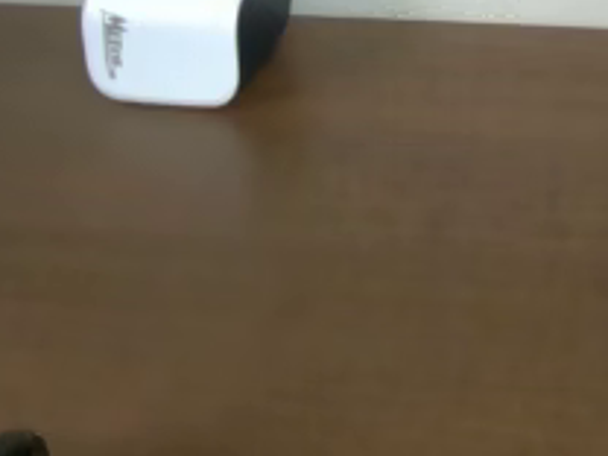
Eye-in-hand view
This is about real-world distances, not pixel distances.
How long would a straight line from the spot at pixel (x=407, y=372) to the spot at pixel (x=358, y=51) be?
11.5 in
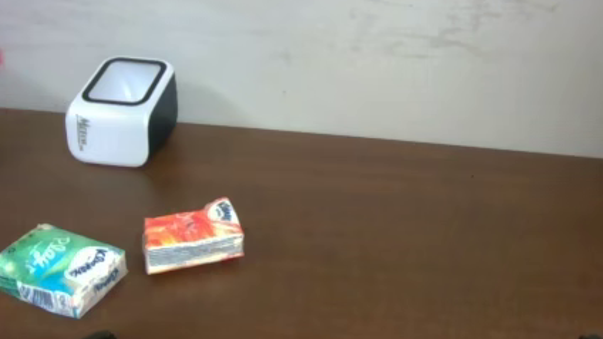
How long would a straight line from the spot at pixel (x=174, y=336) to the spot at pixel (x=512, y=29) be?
19.8 in
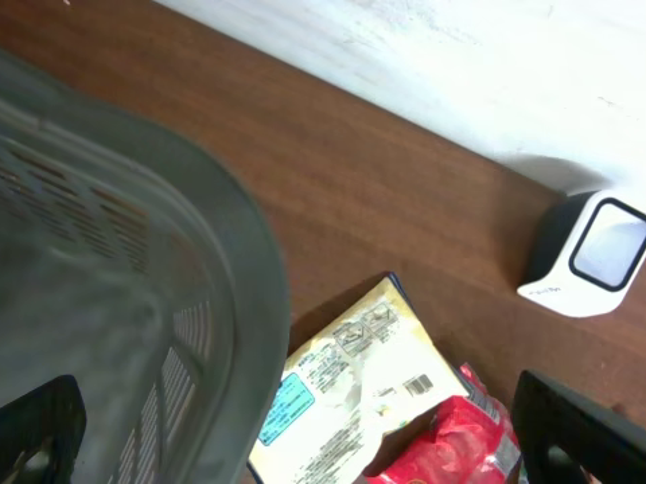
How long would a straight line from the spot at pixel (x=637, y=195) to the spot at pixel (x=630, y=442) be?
21.6 in
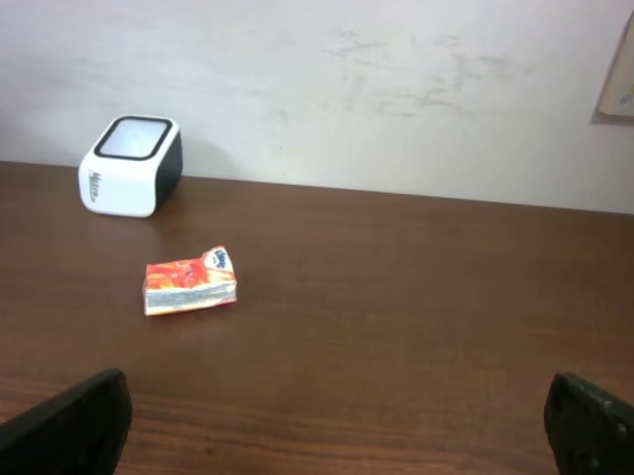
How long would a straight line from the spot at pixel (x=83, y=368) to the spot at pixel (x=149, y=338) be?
1.9 in
